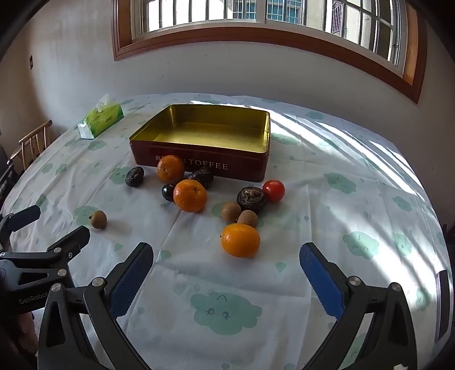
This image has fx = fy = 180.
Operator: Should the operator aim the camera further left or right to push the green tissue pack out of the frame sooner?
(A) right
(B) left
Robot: A
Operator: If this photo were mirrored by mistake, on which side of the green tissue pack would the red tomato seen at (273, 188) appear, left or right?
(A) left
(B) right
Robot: A
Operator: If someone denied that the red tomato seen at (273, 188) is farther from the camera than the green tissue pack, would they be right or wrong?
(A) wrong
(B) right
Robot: B
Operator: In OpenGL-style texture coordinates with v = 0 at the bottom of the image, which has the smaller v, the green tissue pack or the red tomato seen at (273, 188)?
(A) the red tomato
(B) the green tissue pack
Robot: A
